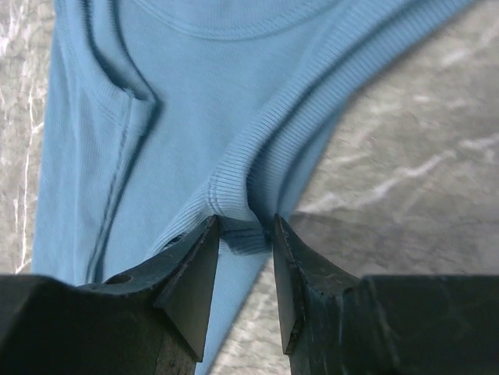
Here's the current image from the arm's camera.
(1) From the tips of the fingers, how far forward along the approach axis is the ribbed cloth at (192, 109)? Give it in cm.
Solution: Approximately 5.6 cm
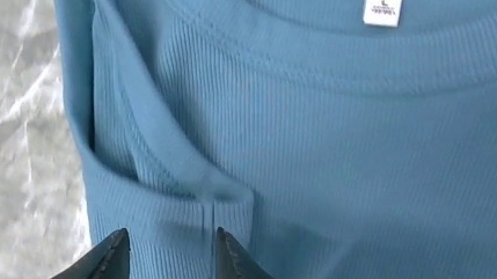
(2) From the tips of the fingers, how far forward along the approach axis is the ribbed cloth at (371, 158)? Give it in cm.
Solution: Approximately 3.1 cm
